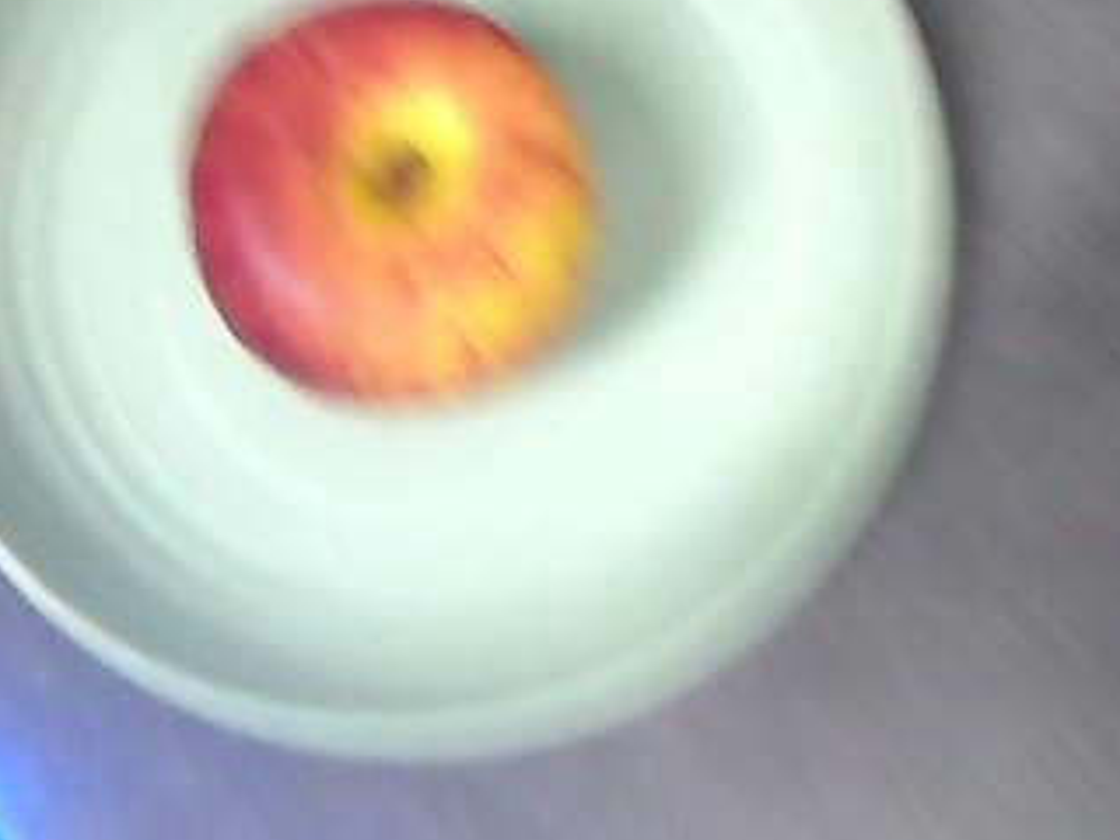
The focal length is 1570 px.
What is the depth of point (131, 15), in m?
0.303
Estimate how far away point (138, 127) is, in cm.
30.8
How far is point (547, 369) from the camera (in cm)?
31.8
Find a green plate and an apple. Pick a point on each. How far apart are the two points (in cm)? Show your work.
Green plate: pixel (491, 572), depth: about 32.1 cm
Apple: pixel (390, 162), depth: about 25.3 cm
Difference in the image plane: about 6.5 cm
Depth difference = 32.1 - 25.3 = 6.8 cm
Distance = sqrt(difference in the image plane^2 + depth difference^2) = sqrt(6.5^2 + 6.8^2) = 9.4 cm
